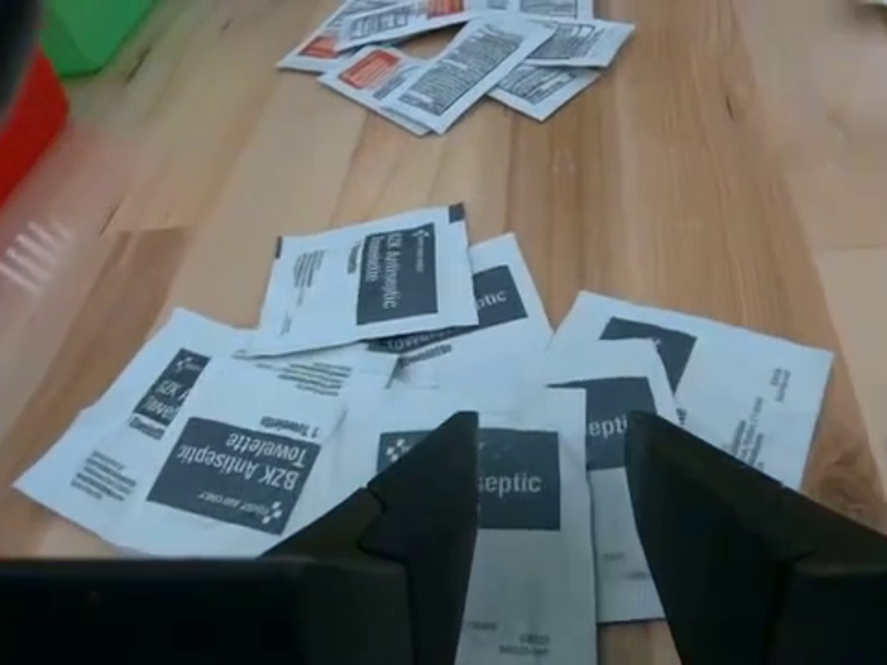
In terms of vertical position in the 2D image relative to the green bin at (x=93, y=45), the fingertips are further down.
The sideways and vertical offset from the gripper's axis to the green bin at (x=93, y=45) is 19 cm left and 9 cm up.
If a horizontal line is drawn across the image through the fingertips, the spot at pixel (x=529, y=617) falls below it.
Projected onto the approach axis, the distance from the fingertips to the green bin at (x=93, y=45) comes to 19 cm.
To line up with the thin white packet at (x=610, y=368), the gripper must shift right.
